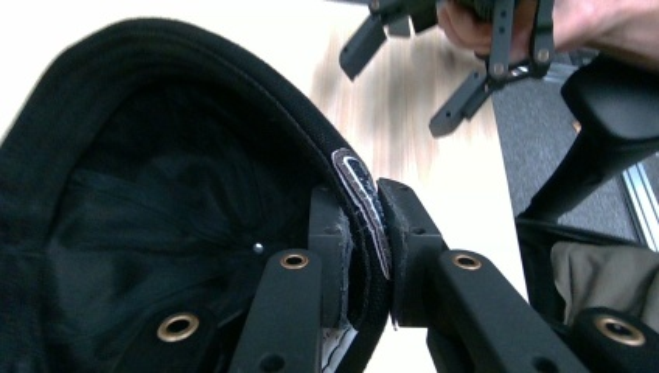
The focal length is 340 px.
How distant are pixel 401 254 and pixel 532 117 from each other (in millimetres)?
1378

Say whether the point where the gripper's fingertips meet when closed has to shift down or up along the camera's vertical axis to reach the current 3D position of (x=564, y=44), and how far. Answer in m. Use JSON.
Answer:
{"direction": "up", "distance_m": 0.101}

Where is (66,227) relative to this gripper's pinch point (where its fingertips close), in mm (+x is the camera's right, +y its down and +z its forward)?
(-154, 15, 70)

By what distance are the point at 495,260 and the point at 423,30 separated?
17.3 centimetres

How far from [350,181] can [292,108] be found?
25mm

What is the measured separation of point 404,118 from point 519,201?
94.6 centimetres

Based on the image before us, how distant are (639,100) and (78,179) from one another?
1.388ft

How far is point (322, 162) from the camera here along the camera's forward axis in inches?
3.57

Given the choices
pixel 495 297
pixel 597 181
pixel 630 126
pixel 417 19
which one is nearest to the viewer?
pixel 495 297

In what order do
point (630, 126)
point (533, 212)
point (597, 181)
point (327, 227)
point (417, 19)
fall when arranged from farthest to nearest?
point (533, 212)
point (597, 181)
point (630, 126)
point (417, 19)
point (327, 227)

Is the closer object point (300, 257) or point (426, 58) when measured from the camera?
point (300, 257)

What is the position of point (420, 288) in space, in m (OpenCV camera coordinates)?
(0.022, 0.024, 0.081)

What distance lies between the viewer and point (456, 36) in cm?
25.4

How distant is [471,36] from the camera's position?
23.9cm

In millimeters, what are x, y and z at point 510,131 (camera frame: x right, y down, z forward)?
(636, -195, 1181)

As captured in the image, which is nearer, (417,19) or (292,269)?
(292,269)

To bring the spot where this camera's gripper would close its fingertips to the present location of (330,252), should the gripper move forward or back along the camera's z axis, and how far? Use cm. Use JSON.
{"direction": "back", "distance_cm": 3.4}

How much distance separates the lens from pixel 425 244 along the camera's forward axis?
0.08 meters

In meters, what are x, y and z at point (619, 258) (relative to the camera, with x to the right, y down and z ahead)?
(0.282, 0.070, 0.326)

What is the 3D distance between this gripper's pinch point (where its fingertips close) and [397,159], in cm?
15.6

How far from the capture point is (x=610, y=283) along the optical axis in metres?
0.31

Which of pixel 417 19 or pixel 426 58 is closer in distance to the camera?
pixel 417 19

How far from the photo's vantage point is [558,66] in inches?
53.65

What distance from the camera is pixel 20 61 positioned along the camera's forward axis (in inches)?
10.46

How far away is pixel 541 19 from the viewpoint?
0.18m

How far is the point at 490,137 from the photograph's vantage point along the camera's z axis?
279 millimetres
